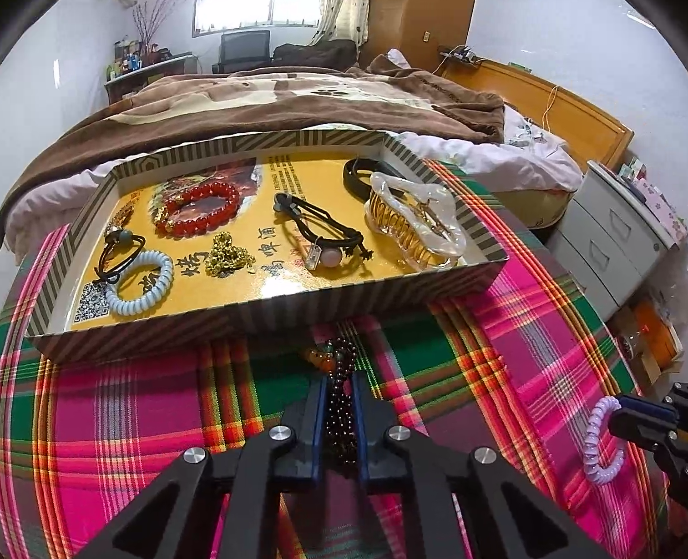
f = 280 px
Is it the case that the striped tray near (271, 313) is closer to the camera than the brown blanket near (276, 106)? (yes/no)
yes
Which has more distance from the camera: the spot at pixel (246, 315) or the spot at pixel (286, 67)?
spot at pixel (286, 67)
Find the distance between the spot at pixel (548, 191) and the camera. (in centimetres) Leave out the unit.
72.9
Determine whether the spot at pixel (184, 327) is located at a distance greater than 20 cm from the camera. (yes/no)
no
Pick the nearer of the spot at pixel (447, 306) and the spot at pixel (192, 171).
spot at pixel (447, 306)
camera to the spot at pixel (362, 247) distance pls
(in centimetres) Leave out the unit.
18.8
